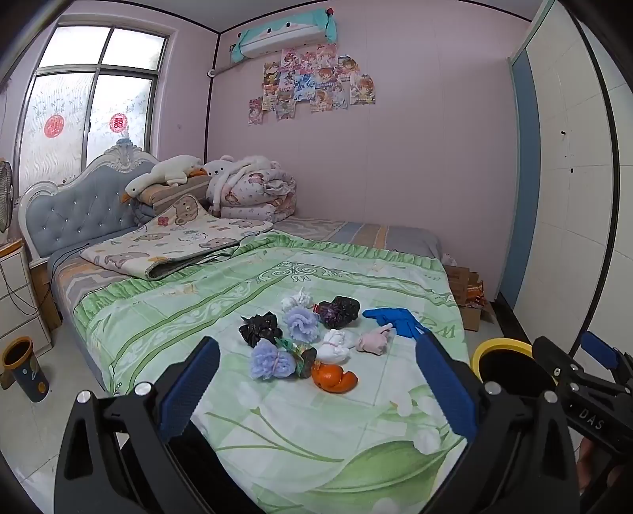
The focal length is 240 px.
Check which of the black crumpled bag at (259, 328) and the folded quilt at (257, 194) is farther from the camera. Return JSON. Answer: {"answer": "folded quilt"}
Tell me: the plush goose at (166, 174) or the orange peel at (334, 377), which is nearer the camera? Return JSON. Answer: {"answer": "orange peel"}
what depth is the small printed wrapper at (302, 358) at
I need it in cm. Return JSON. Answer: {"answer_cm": 34.6}
